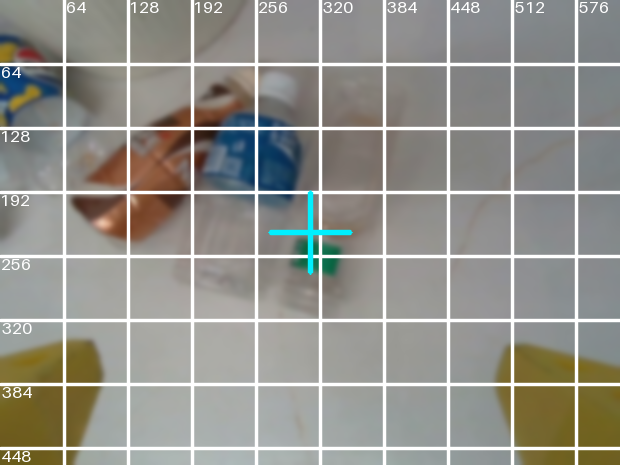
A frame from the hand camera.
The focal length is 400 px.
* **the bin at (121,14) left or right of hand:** Left.
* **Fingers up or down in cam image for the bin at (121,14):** Up.
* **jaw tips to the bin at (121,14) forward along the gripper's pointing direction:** 239 mm.
